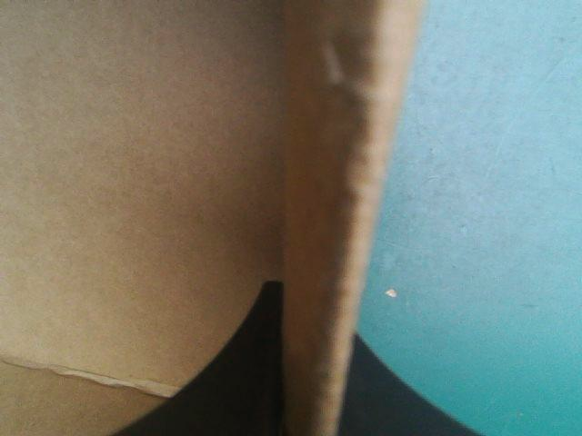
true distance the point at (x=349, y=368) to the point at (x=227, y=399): 22 mm.
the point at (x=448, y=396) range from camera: 227 mm.
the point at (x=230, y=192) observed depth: 170 mm.
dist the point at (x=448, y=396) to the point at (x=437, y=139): 129 mm.
